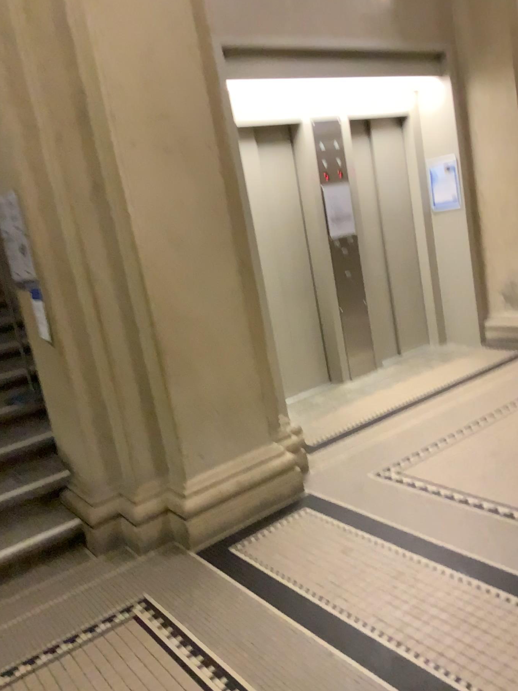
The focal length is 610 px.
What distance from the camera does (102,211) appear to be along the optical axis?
9.29 ft

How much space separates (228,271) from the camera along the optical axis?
3103mm

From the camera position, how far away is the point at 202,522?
3004 millimetres

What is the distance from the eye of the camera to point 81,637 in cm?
240

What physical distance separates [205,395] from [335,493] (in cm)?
87

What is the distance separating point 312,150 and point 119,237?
2.59 metres

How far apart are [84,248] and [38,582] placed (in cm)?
159

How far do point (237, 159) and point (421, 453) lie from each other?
1.97m

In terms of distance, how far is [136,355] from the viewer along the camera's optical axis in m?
2.97

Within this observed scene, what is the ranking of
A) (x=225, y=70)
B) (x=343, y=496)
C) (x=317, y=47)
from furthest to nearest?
(x=317, y=47) → (x=225, y=70) → (x=343, y=496)

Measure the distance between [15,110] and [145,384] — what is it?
1417mm

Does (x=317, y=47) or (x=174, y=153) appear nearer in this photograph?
(x=174, y=153)

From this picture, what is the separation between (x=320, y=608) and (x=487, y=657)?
616mm

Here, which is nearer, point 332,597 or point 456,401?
point 332,597

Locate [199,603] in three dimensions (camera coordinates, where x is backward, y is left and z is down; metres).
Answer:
(-2.47, 0.24, 1.04)

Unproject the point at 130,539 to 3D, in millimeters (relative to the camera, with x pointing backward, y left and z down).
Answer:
(-3015, 635, 960)

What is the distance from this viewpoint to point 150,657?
7.22 feet

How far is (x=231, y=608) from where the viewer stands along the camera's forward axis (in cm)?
239

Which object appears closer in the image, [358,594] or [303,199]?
[358,594]

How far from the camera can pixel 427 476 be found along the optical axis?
10.5 feet

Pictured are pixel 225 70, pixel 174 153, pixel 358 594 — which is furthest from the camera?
pixel 225 70

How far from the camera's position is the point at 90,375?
302cm

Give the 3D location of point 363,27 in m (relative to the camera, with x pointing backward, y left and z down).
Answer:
(-4.73, -0.82, -2.50)
